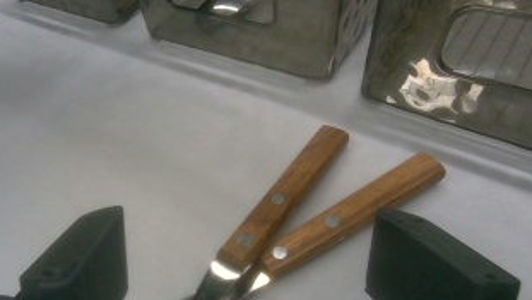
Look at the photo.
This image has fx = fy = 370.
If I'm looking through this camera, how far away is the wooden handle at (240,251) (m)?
0.149

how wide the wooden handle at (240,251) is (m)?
0.014

